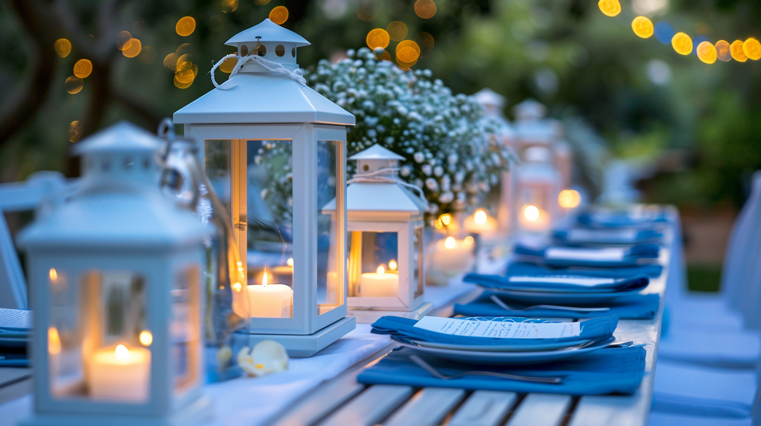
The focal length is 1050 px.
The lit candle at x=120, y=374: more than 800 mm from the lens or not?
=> yep
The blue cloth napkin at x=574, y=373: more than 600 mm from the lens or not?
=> yep
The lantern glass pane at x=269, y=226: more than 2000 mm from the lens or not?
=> nope
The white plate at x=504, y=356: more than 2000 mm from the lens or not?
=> nope
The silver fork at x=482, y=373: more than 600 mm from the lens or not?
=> yep
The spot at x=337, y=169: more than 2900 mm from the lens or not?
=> nope
